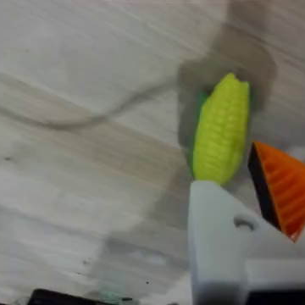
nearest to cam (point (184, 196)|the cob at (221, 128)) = cob at (221, 128)
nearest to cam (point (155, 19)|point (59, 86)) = point (155, 19)
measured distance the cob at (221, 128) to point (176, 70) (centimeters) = 4.6
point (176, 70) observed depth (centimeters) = 19.0
